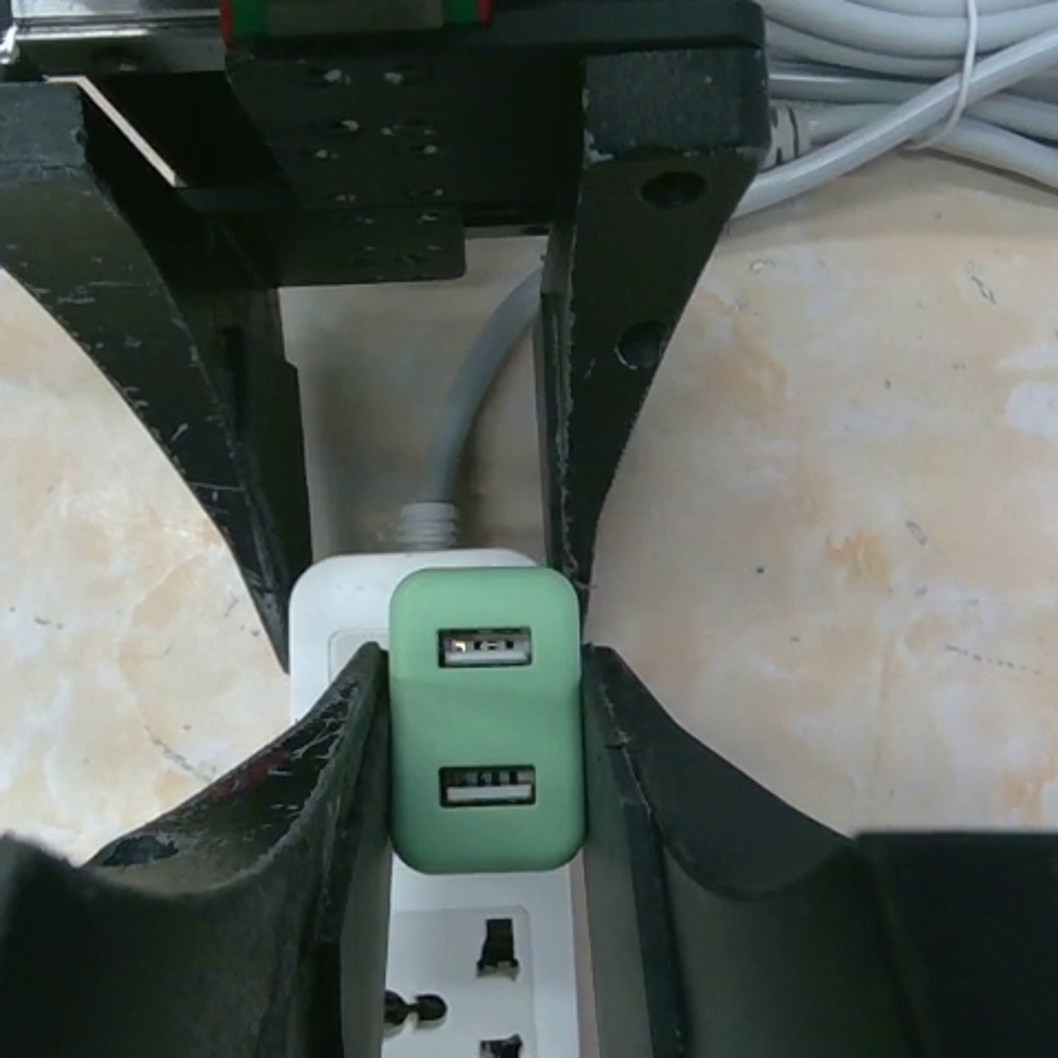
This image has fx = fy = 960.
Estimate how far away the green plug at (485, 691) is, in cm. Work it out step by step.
Physical size ~ 3.9 cm
Opposite edges: (483, 569), (488, 871)
Size in pixels = sqrt((488 - 483)**2 + (871 - 569)**2) = 302 px
Depth = focal length * physical size / size in pixels = 960 * 3.9 / 302 = 12.4 cm
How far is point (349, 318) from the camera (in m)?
0.221
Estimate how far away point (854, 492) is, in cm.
21.6
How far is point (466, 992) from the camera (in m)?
0.165
